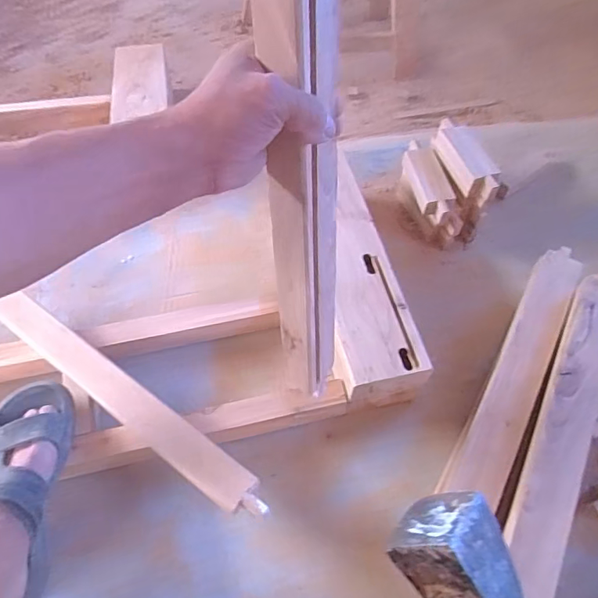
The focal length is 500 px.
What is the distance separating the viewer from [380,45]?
53.03 inches

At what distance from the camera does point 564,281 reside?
76.1 cm

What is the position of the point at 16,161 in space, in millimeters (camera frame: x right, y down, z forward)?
(-153, -75, 270)

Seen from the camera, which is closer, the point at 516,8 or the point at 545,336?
the point at 545,336

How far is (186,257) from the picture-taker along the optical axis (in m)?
0.92

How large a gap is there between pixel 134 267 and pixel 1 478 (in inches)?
16.72

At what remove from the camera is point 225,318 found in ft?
2.57

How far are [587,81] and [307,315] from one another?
4.005ft

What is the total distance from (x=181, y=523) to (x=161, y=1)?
1578 mm

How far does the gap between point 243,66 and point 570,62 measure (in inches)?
54.48

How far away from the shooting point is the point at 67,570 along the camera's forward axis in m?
0.64

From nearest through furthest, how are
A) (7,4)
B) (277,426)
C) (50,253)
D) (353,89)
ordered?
(50,253) → (277,426) → (353,89) → (7,4)

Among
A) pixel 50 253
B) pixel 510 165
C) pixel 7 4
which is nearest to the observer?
pixel 50 253

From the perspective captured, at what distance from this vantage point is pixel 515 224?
0.96 m

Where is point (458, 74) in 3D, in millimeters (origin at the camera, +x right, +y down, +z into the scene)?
(450, -634, 1406)

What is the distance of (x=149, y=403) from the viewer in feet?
2.20

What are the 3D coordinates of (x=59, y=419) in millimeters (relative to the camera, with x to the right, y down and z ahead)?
(-314, 159, 653)

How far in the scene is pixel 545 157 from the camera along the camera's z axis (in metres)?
1.04

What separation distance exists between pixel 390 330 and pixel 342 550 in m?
0.30

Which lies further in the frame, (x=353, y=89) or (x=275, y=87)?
(x=353, y=89)

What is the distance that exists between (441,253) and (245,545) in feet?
1.98

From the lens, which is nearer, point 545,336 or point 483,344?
point 545,336

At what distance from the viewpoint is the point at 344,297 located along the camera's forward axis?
74.4cm
